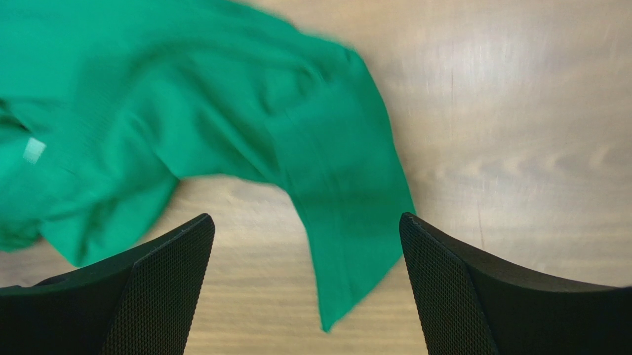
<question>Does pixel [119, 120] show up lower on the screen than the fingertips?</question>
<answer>No.</answer>
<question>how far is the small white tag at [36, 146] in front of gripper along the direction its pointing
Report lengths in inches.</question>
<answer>It's 4.3 inches.</answer>
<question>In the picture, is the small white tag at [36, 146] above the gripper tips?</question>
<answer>Yes.</answer>
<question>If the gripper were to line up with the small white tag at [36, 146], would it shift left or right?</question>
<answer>For the small white tag at [36, 146], it's left.</answer>
